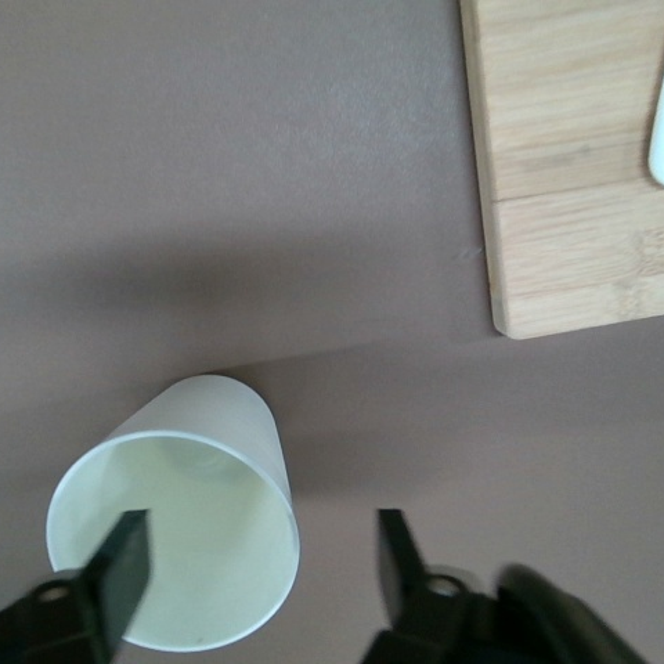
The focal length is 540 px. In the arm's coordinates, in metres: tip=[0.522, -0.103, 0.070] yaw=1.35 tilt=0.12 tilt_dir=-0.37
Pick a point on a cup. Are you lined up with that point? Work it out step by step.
Cup: at (195, 459)
Where the gripper would land: (271, 429)
Error right in the picture ≈ -0.034 m
Error up in the picture ≈ -0.014 m
Picture right, in the arm's axes = (cos(yaw), sin(yaw)) = (cos(1.35), sin(1.35)) = (0.219, 0.976)
Picture up, in the arm's axes = (-sin(yaw), cos(yaw)) = (-0.976, 0.219)
Move = error right * picture right + error up * picture up = -0.034 * (0.219, 0.976) + (-0.014) * (-0.976, 0.219) = (0.006, -0.036) m
Target = tip + move = (0.522, -0.103) + (0.006, -0.036) = (0.528, -0.139) m
Distance to move = sqrt(0.006^2 + (-0.036)^2) = 0.036 m
Lined up (within 0.02 m)? 0.036 >= 0.02, so no
